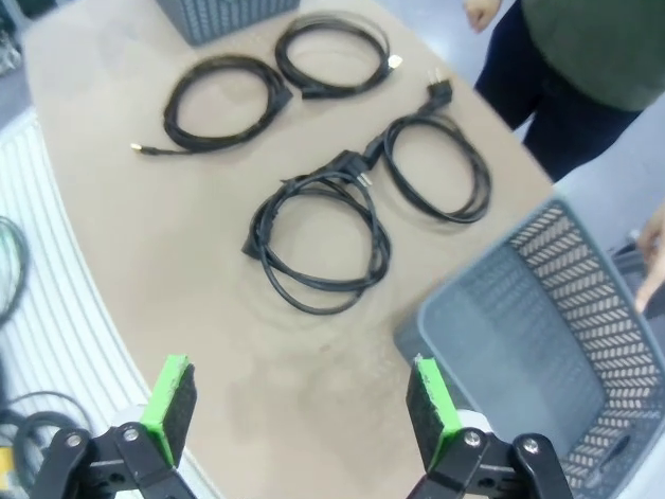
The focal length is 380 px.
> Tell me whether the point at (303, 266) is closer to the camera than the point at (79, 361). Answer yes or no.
Yes
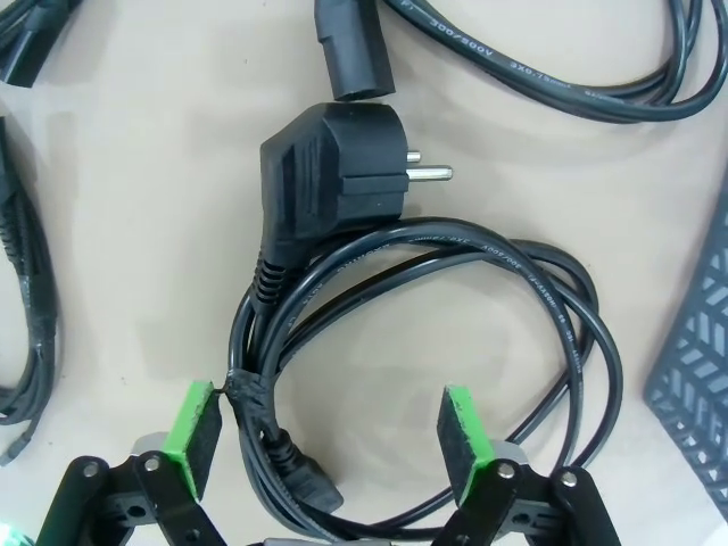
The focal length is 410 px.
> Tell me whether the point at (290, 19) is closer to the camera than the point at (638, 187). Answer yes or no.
Yes
